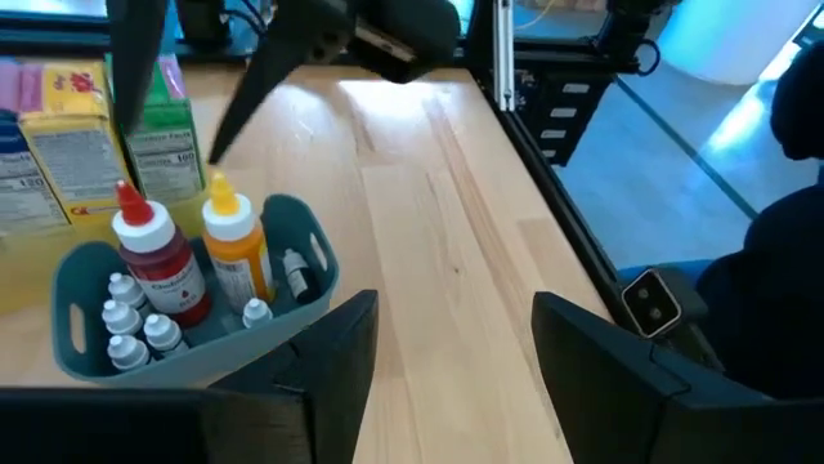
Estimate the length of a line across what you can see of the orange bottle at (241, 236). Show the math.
Actual size ≈ 3.5 cm
Endpoints: (207, 251), (263, 228)
Size in pixels = √((263 − 207)² + (251 − 228)²) = 61 px
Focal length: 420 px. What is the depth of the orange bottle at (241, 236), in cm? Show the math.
Distance = focal length × actual size / size in pixels = 420 × 3.5 / 61 = 24.1 cm
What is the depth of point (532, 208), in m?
0.433
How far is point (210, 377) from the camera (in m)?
0.264
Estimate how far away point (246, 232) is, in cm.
24.8
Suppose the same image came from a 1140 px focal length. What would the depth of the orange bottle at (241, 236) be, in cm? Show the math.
Distance = focal length × actual size / size in pixels = 1140 × 3.5 / 61 = 65.4 cm
